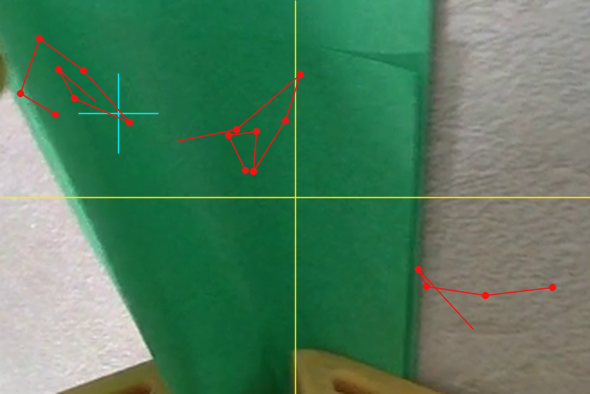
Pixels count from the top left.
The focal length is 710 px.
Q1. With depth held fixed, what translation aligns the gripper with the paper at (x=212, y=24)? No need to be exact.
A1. left: 0.00 meters; up: 0.05 meters

